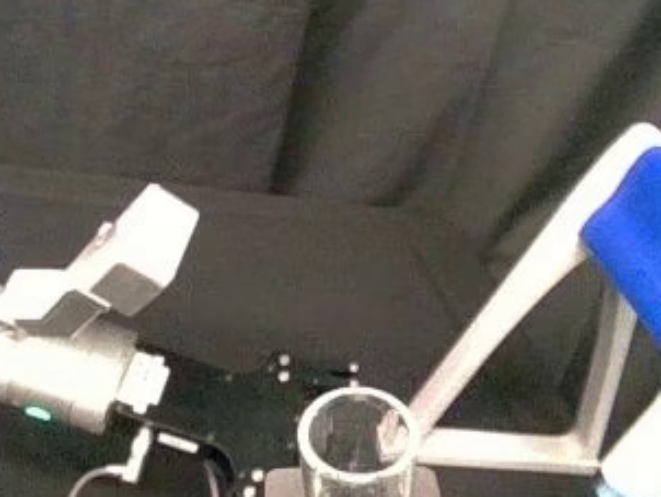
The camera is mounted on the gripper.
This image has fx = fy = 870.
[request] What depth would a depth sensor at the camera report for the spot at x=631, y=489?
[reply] 40.4 centimeters
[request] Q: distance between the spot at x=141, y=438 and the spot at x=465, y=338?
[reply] 24.0 centimeters
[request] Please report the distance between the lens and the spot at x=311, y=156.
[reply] 88.1 centimeters
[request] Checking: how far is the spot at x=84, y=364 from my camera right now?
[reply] 43.1 centimeters
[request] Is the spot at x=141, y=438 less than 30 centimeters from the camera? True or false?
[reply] false
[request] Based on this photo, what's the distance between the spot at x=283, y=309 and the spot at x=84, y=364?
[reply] 31.5 centimeters
